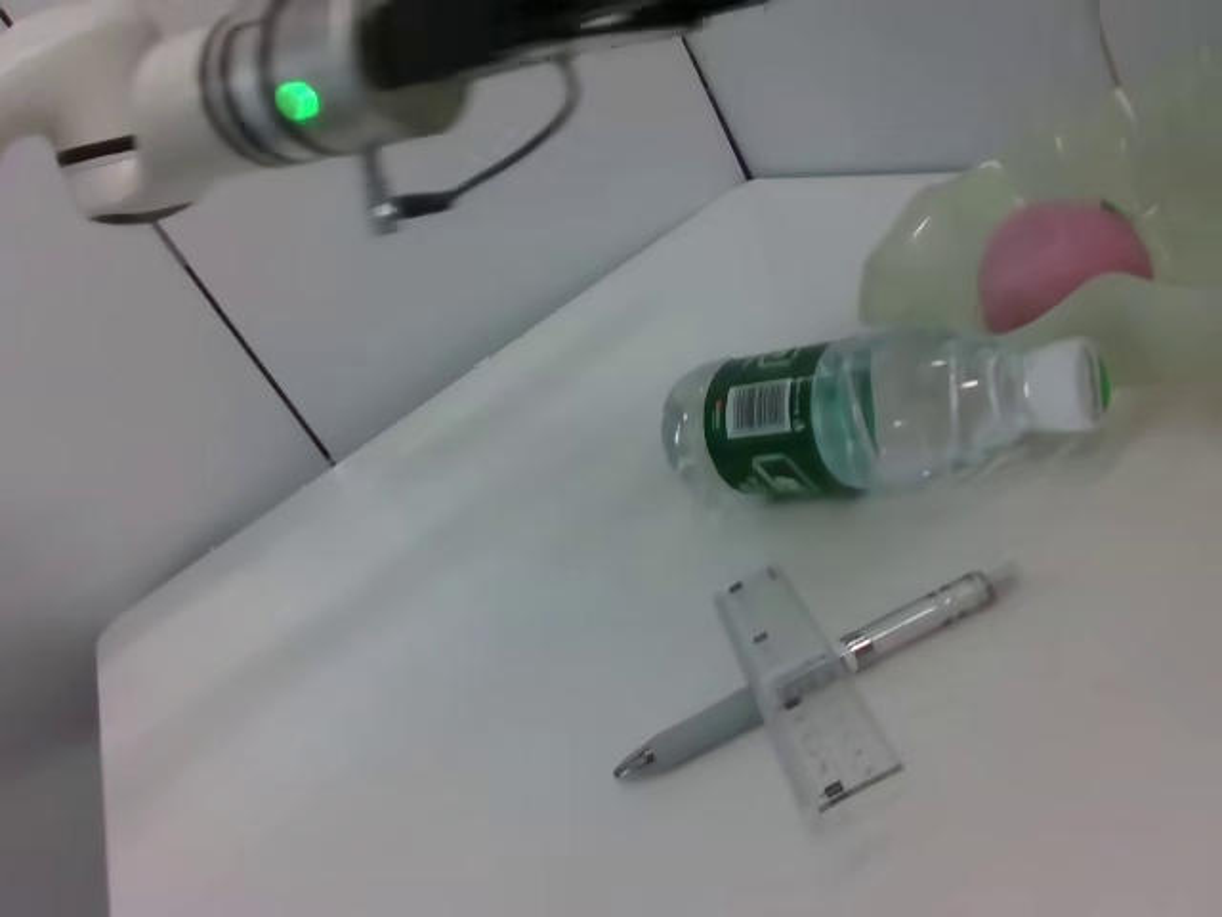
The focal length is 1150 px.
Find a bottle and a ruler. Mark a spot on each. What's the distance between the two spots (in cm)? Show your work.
Bottle: at (892, 409), depth: about 43.1 cm
Ruler: at (833, 749), depth: about 35.7 cm
Difference in the image plane: about 11.4 cm
Depth difference = 43.1 - 35.7 = 7.4 cm
Distance = sqrt(difference in the image plane^2 + depth difference^2) = sqrt(11.4^2 + 7.4^2) = 13.6 cm
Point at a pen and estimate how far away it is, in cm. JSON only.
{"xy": [736, 715], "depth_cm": 38.6}
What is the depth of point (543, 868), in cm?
38.1
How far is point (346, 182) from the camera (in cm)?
83.4
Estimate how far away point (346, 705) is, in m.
0.538
